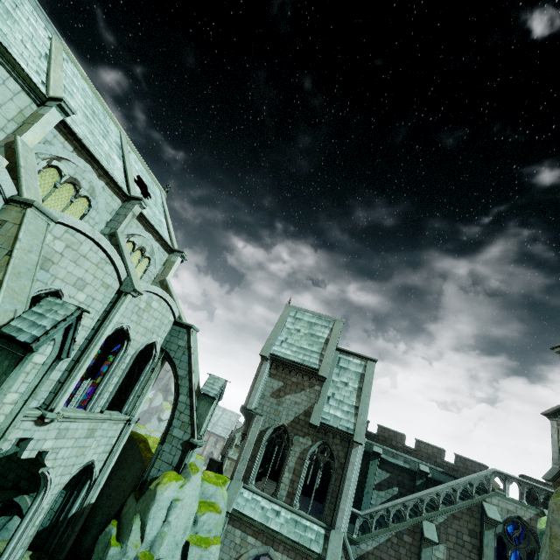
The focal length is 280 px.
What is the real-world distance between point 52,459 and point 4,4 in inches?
785

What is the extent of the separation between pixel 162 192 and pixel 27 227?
18817 millimetres

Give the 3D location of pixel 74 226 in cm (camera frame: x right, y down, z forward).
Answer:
(-821, -215, 1120)

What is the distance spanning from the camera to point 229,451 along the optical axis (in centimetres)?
3938

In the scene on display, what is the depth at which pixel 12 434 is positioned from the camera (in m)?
10.8

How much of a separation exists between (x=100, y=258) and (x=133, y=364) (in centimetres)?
879

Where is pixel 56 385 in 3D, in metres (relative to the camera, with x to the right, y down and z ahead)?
(-9.71, 4.58, 12.16)

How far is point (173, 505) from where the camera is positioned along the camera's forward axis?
13742 mm

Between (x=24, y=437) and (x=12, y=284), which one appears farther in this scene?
(x=24, y=437)

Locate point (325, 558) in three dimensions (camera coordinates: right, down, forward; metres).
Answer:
(2.56, 15.86, 15.93)

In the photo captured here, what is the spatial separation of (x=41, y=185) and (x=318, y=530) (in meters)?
28.6

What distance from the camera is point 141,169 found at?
22.4 metres

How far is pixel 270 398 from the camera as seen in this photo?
2127cm

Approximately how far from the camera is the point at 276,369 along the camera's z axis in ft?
72.8

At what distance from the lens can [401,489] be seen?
2020 centimetres

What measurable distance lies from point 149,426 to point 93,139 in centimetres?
7571

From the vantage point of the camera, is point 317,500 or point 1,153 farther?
point 317,500

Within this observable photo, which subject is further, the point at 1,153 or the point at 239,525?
the point at 239,525

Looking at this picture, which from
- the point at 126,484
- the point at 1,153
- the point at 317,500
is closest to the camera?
the point at 1,153

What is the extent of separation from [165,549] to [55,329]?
43.8 feet

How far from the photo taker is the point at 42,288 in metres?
10.6

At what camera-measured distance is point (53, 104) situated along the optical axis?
11.7m

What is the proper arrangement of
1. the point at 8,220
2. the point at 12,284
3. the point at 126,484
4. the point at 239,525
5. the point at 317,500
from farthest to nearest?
the point at 317,500
the point at 239,525
the point at 126,484
the point at 8,220
the point at 12,284
